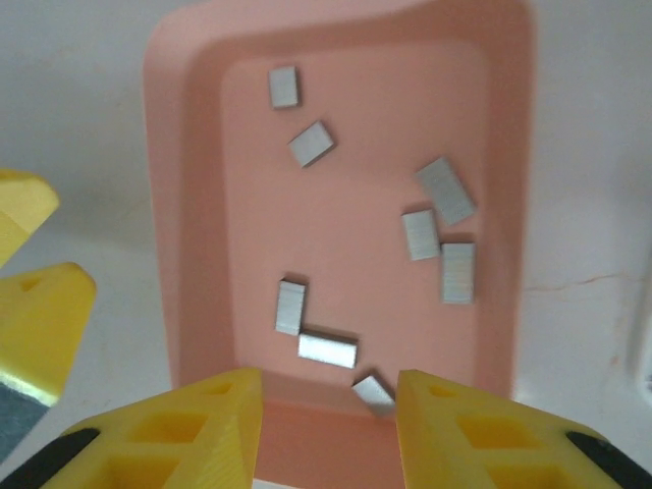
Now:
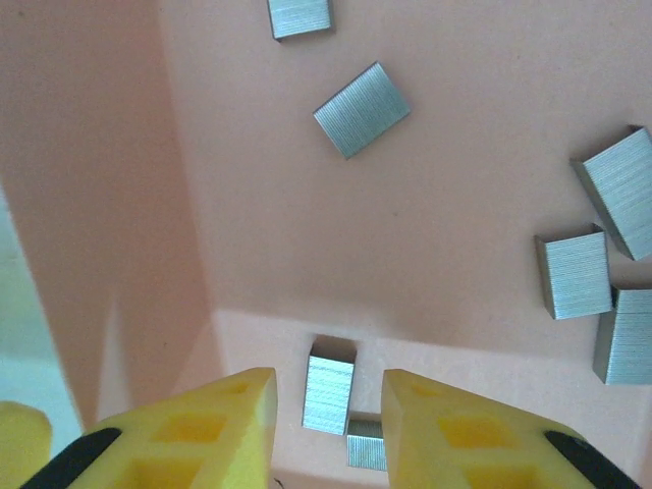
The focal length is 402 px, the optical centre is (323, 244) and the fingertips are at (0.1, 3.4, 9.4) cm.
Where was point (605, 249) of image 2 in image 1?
[433, 218]
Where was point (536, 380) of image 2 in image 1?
[405, 300]
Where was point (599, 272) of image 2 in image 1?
[431, 232]
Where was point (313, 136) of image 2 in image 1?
[287, 155]
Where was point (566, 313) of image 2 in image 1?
[416, 256]
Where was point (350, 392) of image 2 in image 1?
[303, 308]
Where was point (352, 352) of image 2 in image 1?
[305, 281]
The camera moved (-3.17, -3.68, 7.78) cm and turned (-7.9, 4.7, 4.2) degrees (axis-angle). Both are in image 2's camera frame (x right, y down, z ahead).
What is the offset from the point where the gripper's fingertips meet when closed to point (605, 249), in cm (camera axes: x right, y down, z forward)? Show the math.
Same point in image 1: (433, 218)
Lens distortion: small
Without the rotation = (433, 218) rotated by (7.9, -4.7, -4.2) degrees = (396, 156)
Shift in x = 396 - 605 = -209 px
Pixels from centre = 396 - 323 = 73 px
Depth = (focal length · move right - pixels from centre · move ahead) / shift = (402 · (-3.17) - 73 · 7.78) / (-209) = (-1274.34 - 567.94) / (-209) = -1842.28 / (-209) = 8.8 cm
Right of the camera = (x - centre x) · depth / focal length = (605 - 323) · 8.8 / 402 = 6.2 cm
Down from the camera = (y - centre y) · depth / focal length = (249 - 244) · 8.8 / 402 = 0.1 cm
Offset = (right, down, depth) - fingertips = (6.2, 0.1, 8.8) - (0.1, 3.4, 9.4) = (6.1, -3.3, -0.6) cm
Would the fingertips close on that exact spot? no
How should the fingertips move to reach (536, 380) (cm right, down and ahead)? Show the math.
Same point in image 1: (405, 300)
Lens distortion: small
Without the rotation = (405, 300) rotated by (7.9, -4.7, -4.2) degrees = (372, 239)
Shift in x = 372 - 536 = -164 px
Pixels from centre = 372 - 323 = 49 px
Depth = (focal length · move right - pixels from centre · move ahead) / shift = (402 · (-3.17) - 49 · 7.78) / (-164) = (-1274.34 - 381.22) / (-164) = -1655.56 / (-164) = 10.1 cm
Right of the camera = (x - centre x) · depth / focal length = (536 - 323) · 10.1 / 402 = 5.4 cm
Down from the camera = (y - centre y) · depth / focal length = (380 - 244) · 10.1 / 402 = 3.4 cm
Offset = (right, down, depth) - fingertips = (5.4, 3.4, 10.1) - (0.1, 3.4, 9.4) = (5.3, 0.0, 0.7) cm
Would the fingertips close on that exact spot? no
